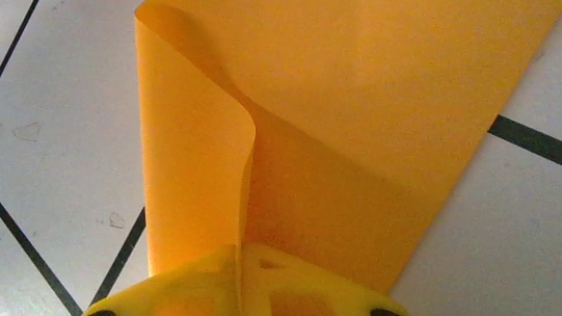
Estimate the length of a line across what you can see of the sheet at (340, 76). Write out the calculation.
True span ~ 9.6 cm
Opposite edges: (139, 76), (519, 76)
Span in the image = 519 - 139 = 380 px
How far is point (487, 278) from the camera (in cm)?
7.4
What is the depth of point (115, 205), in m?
0.123
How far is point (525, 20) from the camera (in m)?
0.079
